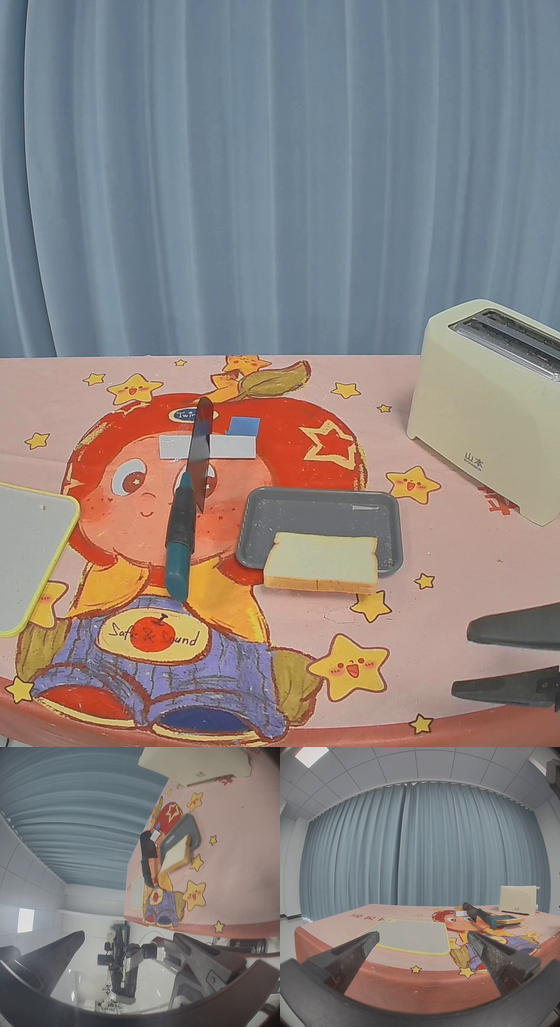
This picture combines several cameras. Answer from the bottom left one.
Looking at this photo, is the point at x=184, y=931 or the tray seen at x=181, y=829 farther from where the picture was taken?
tray seen at x=181, y=829
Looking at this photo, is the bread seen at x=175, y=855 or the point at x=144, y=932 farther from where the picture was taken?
point at x=144, y=932
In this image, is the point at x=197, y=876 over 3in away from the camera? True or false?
true
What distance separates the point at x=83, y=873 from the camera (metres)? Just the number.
2.411
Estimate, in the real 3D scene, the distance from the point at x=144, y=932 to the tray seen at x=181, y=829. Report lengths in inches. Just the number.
98.3
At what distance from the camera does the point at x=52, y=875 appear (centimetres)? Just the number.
227.5
